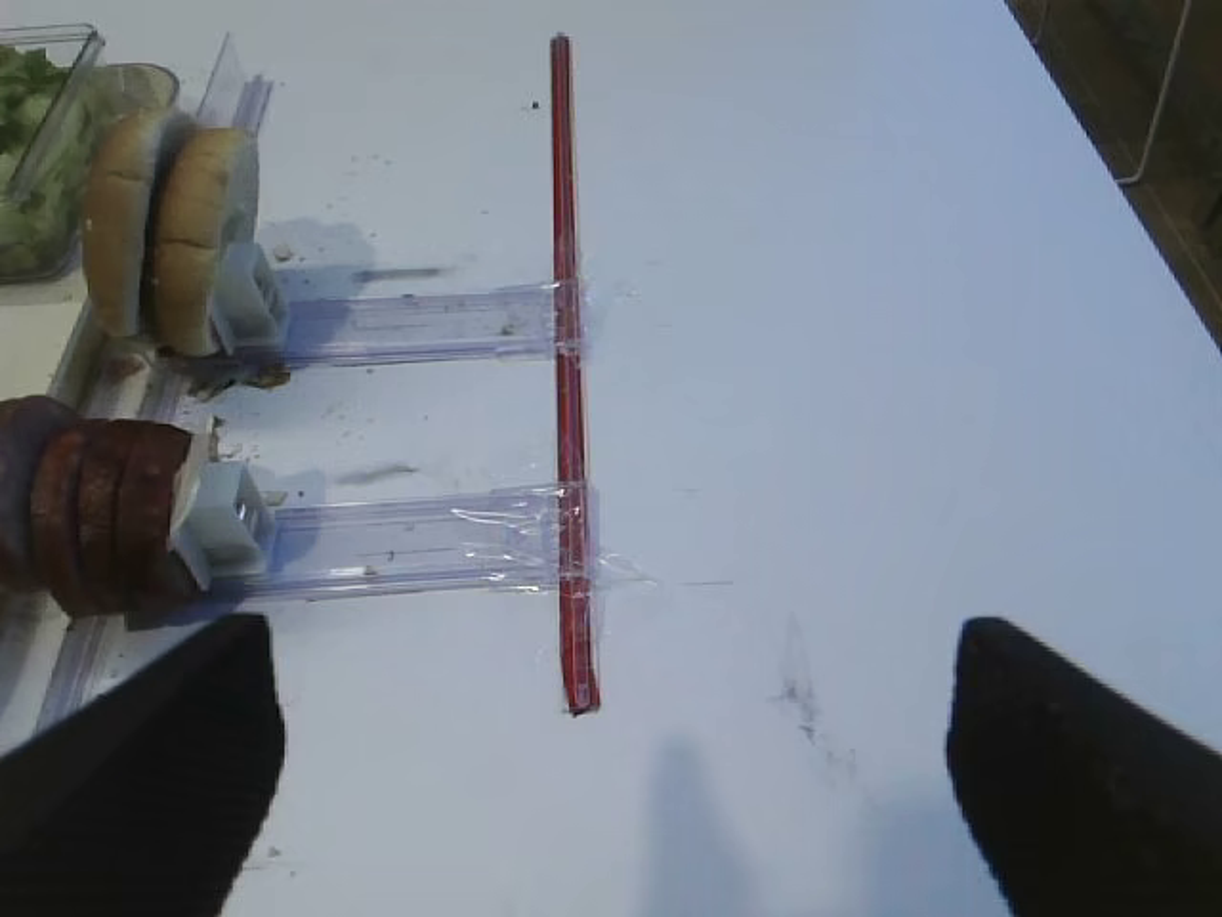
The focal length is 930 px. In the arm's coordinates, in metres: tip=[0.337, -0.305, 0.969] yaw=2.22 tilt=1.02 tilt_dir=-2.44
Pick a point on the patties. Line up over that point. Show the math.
Patties: at (96, 518)
Spot straight below the gripper: below the picture
Offset right in the picture ≈ -0.164 m
Offset up in the picture ≈ 0.101 m
Picture right, in the arm's axes = (cos(yaw), sin(yaw)) = (cos(2.22), sin(2.22)) = (-0.605, 0.797)
Picture up, in the arm's axes = (-sin(yaw), cos(yaw)) = (-0.797, -0.605)
Move = offset right × picture right + offset up × picture up = -0.164 × (-0.605, 0.797) + 0.101 × (-0.797, -0.605) = (0.019, -0.192) m
New position = tip + move = (0.337, -0.305) + (0.019, -0.192) = (0.356, -0.497) m
Length of the move = √(0.019² + (-0.192)²) = 0.193 m
Lined up already (within 0.02 m)? 0.193 ≥ 0.02, so no
